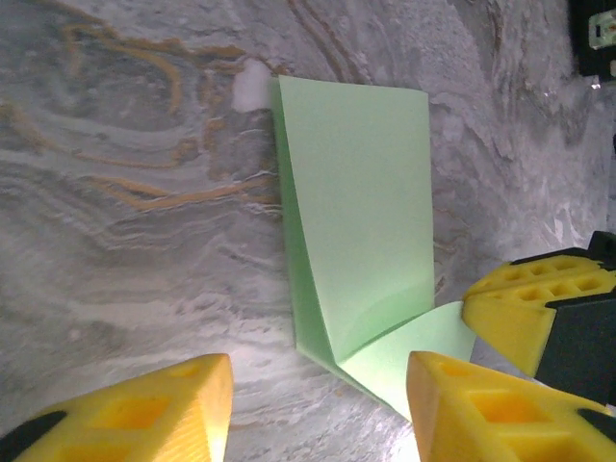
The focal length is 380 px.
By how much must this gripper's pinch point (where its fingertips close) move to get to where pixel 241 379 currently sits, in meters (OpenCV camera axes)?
(-0.026, 0.016, 0.037)

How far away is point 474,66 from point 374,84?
0.100m

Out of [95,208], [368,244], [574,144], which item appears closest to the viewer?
[95,208]

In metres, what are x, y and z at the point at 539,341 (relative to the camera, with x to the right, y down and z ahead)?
(0.097, 0.047, 0.161)

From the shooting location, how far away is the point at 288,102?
0.134m

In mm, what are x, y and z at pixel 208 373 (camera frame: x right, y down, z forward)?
(-22, 29, 78)

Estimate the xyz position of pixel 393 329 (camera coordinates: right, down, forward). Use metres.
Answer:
(0.038, 0.046, 0.177)

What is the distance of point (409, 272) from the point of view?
19.2 cm

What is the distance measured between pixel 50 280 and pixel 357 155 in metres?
0.117

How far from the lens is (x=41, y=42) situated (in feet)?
0.280

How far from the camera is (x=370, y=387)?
0.168m

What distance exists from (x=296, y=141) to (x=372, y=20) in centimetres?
7.0

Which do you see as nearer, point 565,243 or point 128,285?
point 128,285

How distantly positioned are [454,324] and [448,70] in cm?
13.8

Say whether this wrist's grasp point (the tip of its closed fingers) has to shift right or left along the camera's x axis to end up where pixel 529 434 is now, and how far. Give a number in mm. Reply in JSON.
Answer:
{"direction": "right", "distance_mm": 32}

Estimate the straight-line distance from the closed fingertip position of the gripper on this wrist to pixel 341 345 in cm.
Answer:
6.9

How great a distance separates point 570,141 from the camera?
37.6 centimetres

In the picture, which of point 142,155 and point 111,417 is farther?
point 142,155

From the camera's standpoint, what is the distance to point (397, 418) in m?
0.199

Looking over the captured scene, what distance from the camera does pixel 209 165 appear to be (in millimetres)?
116

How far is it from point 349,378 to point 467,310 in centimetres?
7.0

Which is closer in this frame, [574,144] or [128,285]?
[128,285]

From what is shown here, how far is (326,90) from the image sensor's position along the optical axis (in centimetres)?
14.6

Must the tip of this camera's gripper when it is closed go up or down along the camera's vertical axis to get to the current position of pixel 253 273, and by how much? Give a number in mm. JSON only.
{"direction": "up", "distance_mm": 21}

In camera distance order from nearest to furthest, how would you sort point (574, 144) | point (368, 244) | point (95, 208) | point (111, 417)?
point (111, 417), point (95, 208), point (368, 244), point (574, 144)

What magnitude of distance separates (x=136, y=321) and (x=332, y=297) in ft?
0.251

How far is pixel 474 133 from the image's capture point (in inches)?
9.20
